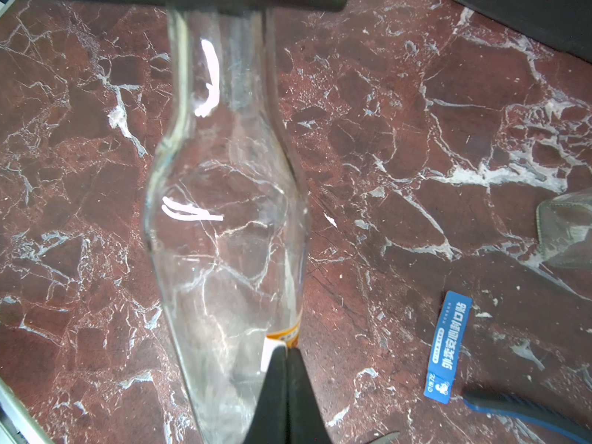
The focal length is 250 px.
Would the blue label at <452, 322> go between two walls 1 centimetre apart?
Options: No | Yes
No
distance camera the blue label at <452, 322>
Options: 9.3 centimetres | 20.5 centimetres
20.5 centimetres
